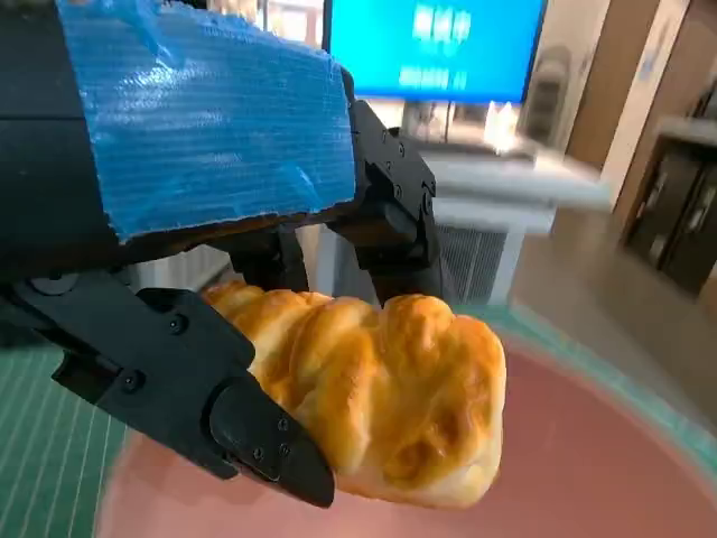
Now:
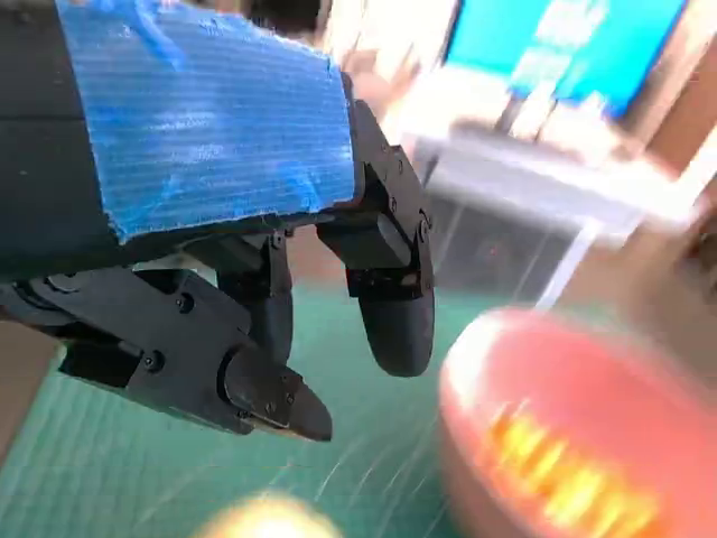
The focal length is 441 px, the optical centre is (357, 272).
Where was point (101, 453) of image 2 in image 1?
out of view
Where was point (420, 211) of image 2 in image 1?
on the gripper
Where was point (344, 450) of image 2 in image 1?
out of view
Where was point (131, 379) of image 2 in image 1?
on the gripper
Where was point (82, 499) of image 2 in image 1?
out of view
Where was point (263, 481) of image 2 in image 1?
out of view
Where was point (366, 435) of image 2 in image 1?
out of view
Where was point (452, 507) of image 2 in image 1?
out of view
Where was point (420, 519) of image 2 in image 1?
out of view
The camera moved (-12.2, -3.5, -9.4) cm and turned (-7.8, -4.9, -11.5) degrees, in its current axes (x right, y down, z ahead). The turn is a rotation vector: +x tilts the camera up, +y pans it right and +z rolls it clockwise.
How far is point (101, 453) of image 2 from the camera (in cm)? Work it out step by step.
Same point in image 1: out of view, so can't triangulate
Depth ≈ 25.1 cm
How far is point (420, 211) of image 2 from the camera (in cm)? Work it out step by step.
Same point in image 1: it moves with the camera, so can't triangulate
Depth ≈ 11.9 cm
